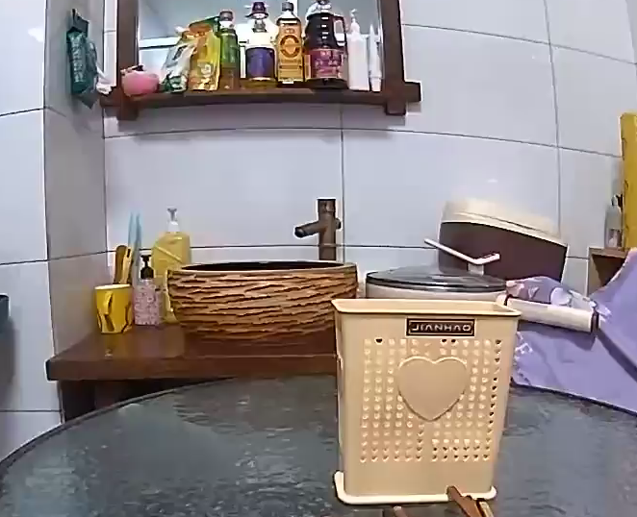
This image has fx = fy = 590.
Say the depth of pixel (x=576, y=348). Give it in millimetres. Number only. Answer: 1000
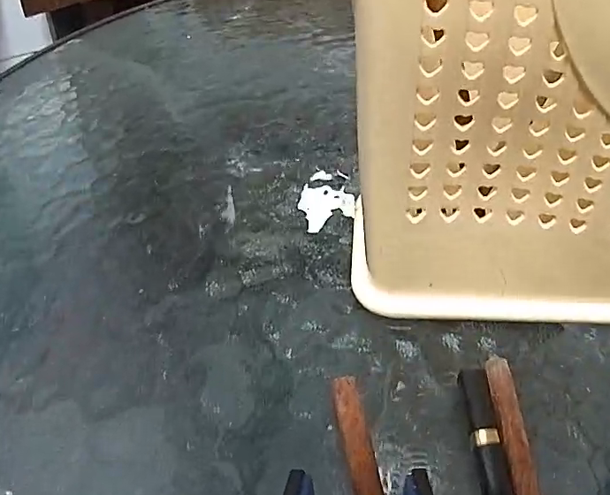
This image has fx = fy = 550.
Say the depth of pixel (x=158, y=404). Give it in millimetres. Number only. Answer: 148
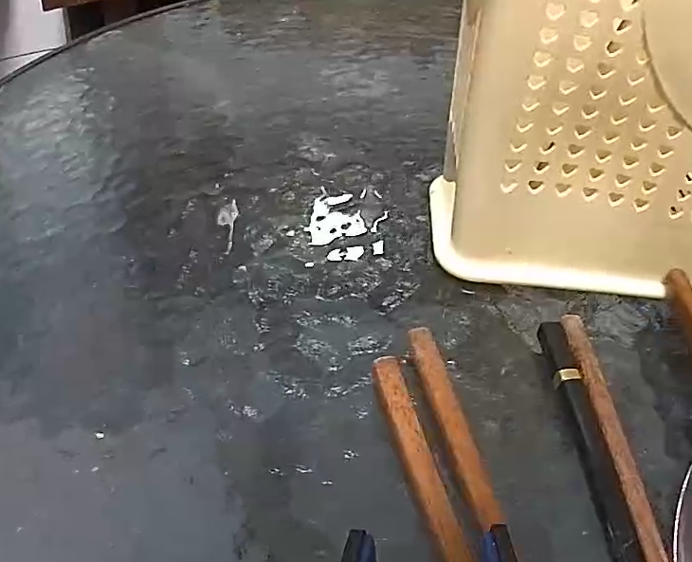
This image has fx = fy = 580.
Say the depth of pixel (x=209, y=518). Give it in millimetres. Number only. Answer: 132
